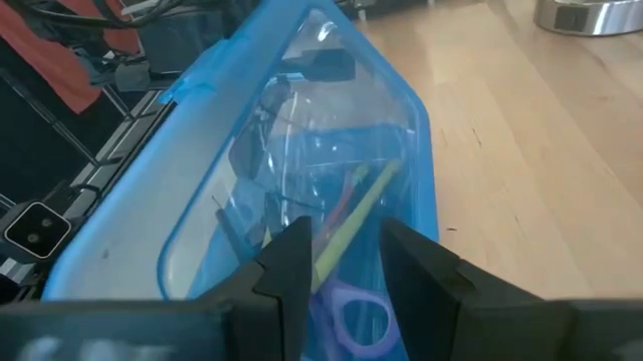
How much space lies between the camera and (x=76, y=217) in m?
0.339

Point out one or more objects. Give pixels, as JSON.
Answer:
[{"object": "purple scissors", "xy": [346, 313]}, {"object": "raised lid", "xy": [291, 150]}]

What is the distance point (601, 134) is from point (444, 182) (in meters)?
0.121

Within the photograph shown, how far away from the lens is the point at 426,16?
473 mm

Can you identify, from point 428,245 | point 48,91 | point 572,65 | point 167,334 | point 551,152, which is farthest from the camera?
point 48,91

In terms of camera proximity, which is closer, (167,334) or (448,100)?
(167,334)

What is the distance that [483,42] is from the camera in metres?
0.378

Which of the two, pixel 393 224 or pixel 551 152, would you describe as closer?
pixel 393 224

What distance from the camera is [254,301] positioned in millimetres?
54

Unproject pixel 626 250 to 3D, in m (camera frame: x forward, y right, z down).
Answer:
(0.183, 0.174, 0.040)

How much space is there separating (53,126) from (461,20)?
218.8 cm

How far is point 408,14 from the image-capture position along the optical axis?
497 millimetres

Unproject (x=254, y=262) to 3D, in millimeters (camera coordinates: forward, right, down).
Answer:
(71, -14, 18)

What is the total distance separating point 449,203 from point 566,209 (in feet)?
0.234

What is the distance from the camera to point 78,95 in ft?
6.398

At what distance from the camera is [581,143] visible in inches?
9.51

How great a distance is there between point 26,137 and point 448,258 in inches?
89.32

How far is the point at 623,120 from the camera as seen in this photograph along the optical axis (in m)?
0.245
